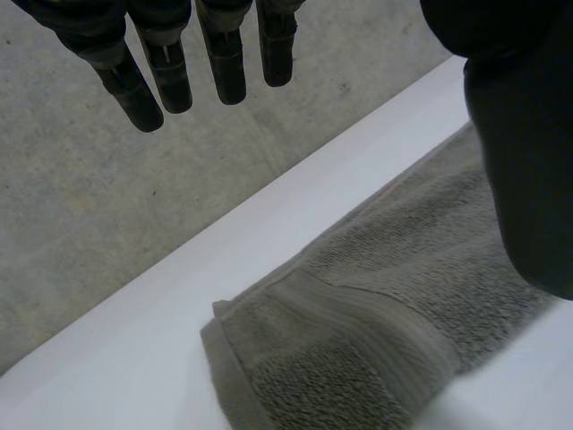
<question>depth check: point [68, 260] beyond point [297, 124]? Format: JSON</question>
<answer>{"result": false}</answer>
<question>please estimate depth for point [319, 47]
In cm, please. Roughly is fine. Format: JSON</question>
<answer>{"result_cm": 67}</answer>
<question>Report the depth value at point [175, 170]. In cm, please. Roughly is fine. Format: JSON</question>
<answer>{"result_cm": 59}</answer>
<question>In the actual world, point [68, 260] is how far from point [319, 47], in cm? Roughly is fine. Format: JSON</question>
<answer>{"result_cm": 58}</answer>
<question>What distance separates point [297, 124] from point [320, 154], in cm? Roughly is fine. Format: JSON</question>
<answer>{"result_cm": 7}</answer>
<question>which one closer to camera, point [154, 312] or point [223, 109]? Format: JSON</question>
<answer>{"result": "point [154, 312]"}</answer>
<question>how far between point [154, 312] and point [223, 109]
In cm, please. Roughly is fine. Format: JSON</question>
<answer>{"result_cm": 36}</answer>
